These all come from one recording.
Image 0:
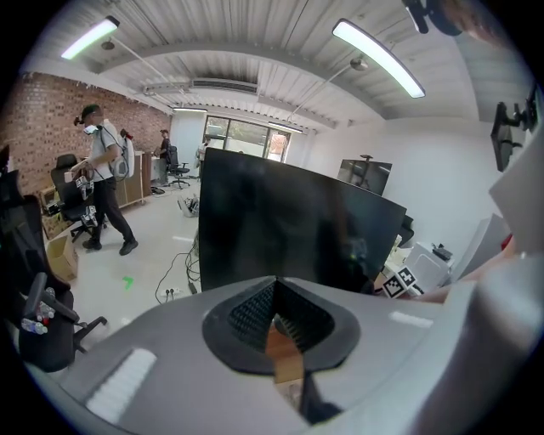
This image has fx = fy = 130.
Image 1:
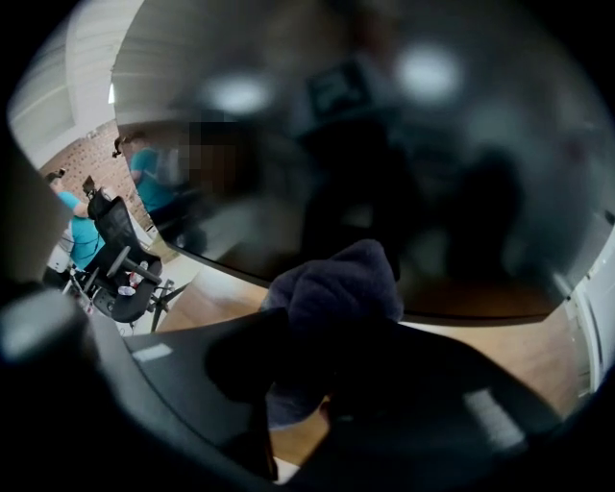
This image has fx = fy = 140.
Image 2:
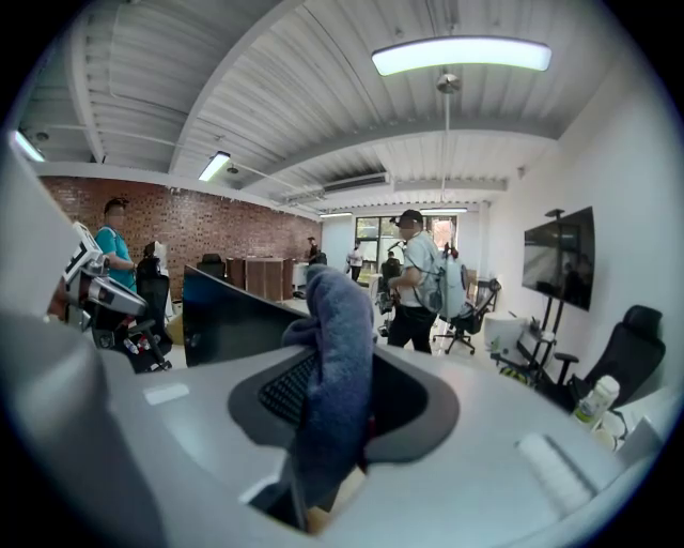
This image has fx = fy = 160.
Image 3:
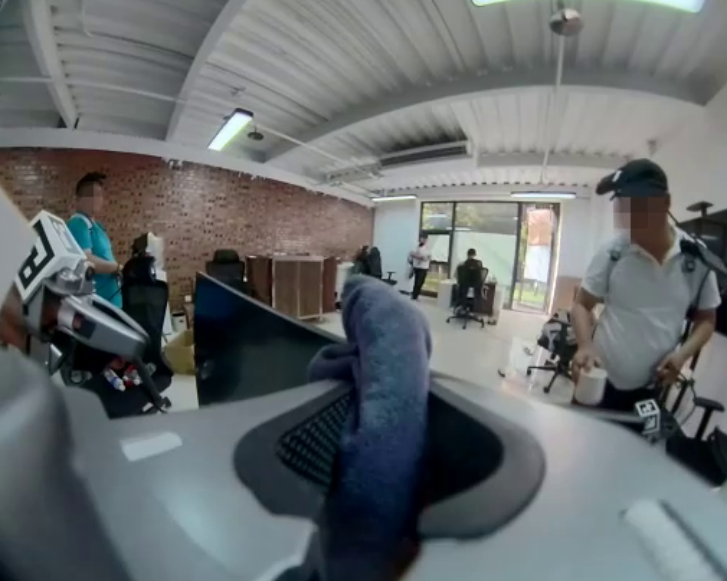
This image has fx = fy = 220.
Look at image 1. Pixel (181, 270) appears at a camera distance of 1.27 meters.
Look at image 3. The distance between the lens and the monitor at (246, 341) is 0.24 meters.
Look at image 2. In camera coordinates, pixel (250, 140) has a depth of 1.81 meters.
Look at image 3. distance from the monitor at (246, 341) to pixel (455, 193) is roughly 5.24 meters
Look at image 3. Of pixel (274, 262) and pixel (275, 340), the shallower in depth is pixel (275, 340).
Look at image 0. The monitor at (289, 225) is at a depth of 0.24 meters.
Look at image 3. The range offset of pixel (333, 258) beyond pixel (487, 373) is 1.28 meters.
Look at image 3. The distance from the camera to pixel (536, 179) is 3.06 meters.
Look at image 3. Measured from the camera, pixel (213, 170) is 2.82 meters away.
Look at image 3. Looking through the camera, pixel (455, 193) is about 4.39 meters away.
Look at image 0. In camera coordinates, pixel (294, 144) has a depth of 4.70 meters.
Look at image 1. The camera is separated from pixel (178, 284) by 1.13 meters.
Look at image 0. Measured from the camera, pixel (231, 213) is 0.21 meters away.
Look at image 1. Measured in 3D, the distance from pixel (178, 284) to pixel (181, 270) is 0.20 meters.
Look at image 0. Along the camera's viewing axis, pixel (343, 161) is 2.39 meters out.
